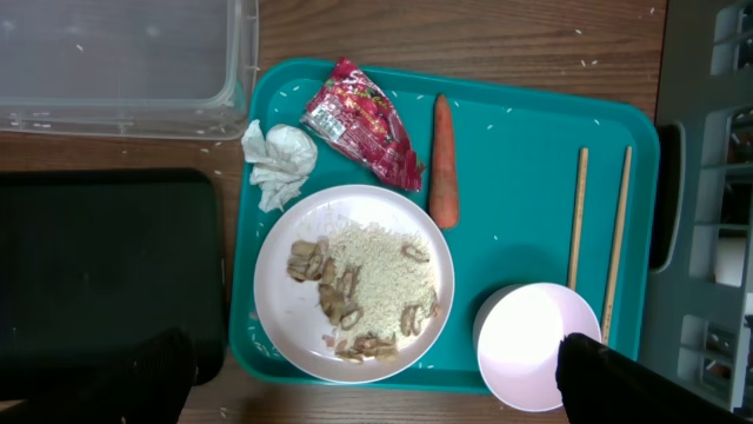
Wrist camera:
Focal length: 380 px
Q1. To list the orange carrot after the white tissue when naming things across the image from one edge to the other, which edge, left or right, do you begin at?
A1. left

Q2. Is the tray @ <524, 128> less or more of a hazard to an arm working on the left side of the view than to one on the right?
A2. less

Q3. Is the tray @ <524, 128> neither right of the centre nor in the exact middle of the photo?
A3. no

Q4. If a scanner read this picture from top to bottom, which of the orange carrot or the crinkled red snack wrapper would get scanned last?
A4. the orange carrot

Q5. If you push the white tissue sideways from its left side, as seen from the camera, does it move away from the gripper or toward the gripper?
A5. toward the gripper

